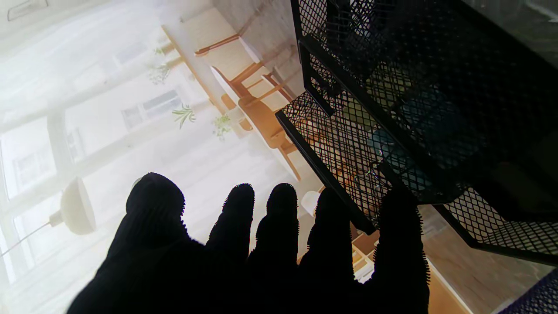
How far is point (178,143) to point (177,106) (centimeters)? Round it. 12 cm
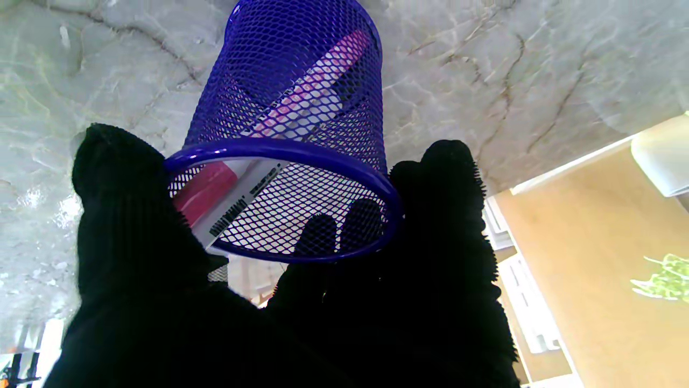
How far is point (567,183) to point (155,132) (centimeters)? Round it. 44 cm
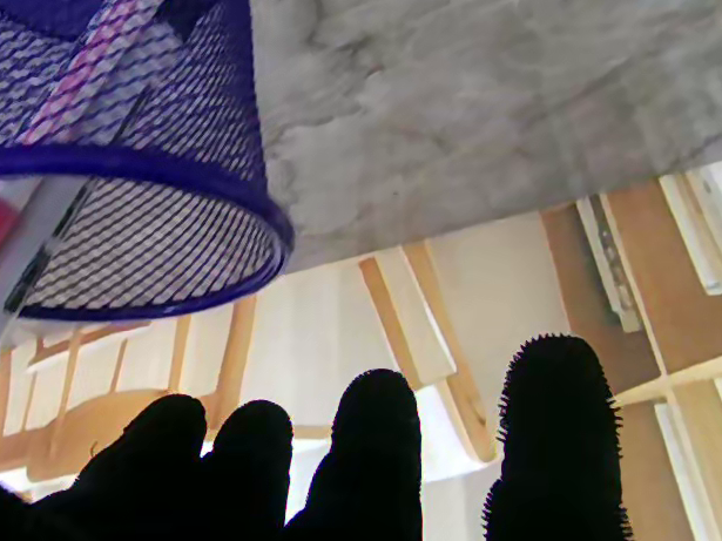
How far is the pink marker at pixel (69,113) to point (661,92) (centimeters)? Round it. 26 cm
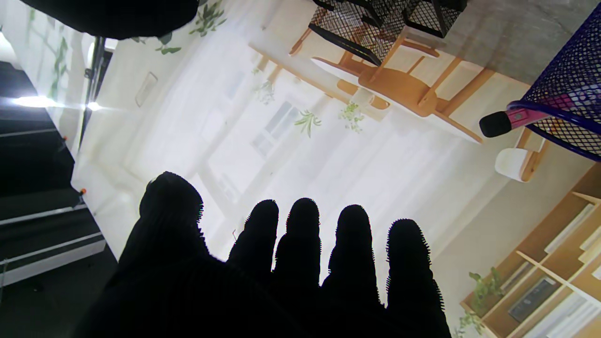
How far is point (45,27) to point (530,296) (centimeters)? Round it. 230 cm
